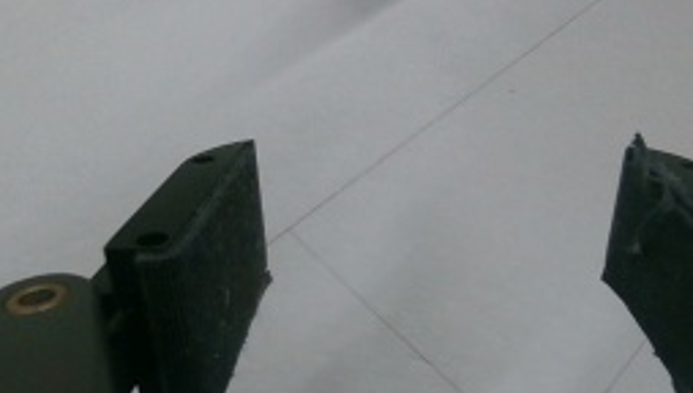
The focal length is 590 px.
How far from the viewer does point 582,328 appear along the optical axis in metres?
0.15

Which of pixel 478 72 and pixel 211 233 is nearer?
pixel 211 233

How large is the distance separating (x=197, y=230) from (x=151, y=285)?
10 millimetres

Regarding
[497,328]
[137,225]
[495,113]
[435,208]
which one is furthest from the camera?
[495,113]

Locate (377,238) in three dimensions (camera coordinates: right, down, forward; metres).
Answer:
(0.009, 0.012, 0.170)

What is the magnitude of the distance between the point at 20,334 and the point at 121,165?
0.375 feet

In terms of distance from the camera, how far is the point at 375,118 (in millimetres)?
196

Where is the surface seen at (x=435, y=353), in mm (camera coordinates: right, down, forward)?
(23, 41, 150)

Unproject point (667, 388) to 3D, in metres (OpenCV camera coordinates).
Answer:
(0.085, 0.051, 0.146)

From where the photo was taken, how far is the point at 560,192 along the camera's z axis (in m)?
0.18

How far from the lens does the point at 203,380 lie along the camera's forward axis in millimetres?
86

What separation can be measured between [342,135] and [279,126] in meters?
0.02

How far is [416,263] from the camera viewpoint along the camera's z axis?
0.17m

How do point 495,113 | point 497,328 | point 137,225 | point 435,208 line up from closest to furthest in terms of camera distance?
point 137,225, point 497,328, point 435,208, point 495,113

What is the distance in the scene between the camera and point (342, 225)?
0.563ft

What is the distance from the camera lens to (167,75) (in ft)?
0.67

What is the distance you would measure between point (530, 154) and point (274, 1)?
0.11 m

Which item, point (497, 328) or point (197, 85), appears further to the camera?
point (197, 85)

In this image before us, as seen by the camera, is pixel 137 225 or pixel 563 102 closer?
pixel 137 225

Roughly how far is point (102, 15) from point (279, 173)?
9.3 cm

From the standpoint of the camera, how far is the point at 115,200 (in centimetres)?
17.4

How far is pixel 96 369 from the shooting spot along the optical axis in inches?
2.63

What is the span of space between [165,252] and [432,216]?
107 mm
